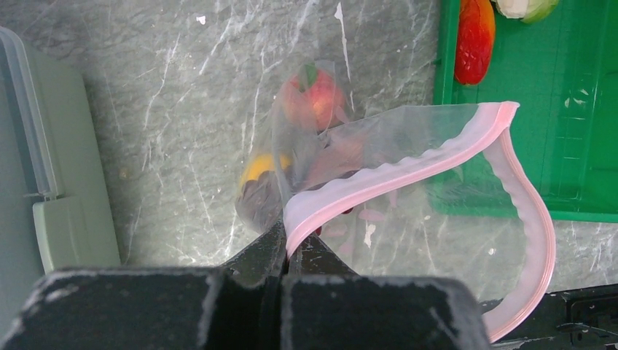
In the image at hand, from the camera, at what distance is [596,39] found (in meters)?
0.41

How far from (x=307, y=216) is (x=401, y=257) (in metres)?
0.37

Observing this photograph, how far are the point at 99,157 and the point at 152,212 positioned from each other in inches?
3.85

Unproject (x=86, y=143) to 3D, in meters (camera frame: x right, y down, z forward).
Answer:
(-0.272, -0.041, 0.382)

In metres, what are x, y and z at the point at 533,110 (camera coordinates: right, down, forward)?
(0.305, -0.090, 0.420)

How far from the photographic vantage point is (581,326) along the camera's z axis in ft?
1.45

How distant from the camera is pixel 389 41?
0.41 metres

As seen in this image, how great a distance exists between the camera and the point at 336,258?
0.288 ft

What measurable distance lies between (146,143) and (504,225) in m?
0.50

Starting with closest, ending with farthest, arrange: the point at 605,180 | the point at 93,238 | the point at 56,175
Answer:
1. the point at 56,175
2. the point at 93,238
3. the point at 605,180

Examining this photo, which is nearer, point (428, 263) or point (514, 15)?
point (514, 15)

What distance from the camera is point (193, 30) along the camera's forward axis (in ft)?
1.33

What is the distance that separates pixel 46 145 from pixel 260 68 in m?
0.25

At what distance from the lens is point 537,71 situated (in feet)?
1.36

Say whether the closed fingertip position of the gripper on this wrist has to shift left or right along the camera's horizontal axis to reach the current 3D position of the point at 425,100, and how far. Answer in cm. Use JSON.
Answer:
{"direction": "right", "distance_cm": 16.3}

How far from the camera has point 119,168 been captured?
420mm

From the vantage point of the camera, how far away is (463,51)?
369 mm

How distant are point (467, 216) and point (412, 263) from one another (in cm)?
10.0

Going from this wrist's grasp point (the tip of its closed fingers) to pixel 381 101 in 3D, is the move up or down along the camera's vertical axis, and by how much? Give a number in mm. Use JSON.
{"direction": "up", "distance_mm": 117}

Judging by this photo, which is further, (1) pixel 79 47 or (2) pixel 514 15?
(1) pixel 79 47

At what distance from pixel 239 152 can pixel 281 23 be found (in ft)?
0.58

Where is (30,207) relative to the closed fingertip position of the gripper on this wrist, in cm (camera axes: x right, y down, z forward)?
(-26.0, 1.2, 15.0)

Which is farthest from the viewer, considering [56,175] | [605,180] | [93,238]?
[605,180]

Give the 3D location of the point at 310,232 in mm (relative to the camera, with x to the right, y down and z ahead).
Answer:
(1, 19, 107)

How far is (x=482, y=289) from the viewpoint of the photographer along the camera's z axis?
1.461ft

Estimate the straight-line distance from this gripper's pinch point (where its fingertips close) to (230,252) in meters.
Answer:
0.32

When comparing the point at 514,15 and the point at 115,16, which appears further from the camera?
the point at 115,16
